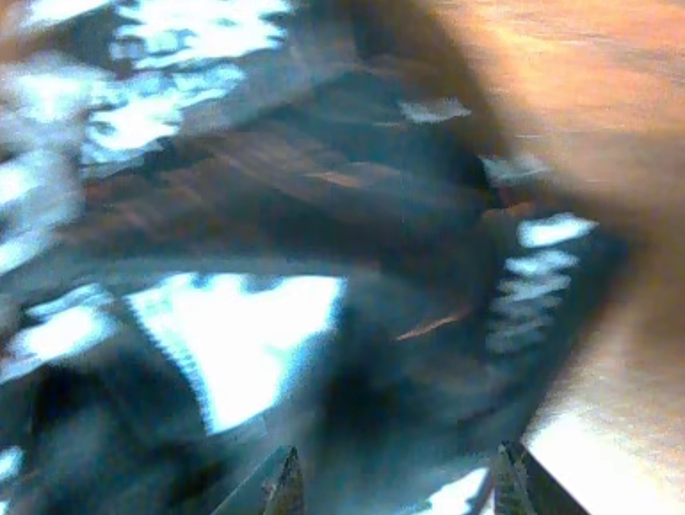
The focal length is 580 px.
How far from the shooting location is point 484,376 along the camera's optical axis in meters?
0.133

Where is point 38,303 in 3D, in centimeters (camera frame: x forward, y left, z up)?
(18.3, 9.1, -1.4)

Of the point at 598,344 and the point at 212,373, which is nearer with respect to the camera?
the point at 598,344

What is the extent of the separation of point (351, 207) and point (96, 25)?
0.106 meters

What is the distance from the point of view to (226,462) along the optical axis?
15.6 cm

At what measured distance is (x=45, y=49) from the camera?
0.198 metres

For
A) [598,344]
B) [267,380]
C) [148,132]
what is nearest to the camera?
[598,344]

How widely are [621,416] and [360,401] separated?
0.061 metres

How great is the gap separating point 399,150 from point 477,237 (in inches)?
1.17

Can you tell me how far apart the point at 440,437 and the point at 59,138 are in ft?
0.482

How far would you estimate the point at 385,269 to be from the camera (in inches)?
5.43

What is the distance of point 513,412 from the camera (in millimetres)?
133

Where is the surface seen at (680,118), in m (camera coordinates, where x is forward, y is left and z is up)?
(0.120, -0.074, 0.030)

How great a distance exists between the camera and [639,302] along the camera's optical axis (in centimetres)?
12.3

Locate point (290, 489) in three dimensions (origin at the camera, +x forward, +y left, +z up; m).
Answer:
(0.084, 0.007, -0.034)

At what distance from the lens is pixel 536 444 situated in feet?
0.434

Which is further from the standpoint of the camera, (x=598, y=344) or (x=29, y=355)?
(x=29, y=355)

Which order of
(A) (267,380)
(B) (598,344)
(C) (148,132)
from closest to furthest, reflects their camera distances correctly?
(B) (598,344)
(A) (267,380)
(C) (148,132)

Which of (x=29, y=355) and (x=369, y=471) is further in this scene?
(x=29, y=355)

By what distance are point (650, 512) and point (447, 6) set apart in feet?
0.425

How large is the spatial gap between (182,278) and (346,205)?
1.95 inches

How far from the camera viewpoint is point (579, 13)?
5.15 inches

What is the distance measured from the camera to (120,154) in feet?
0.579
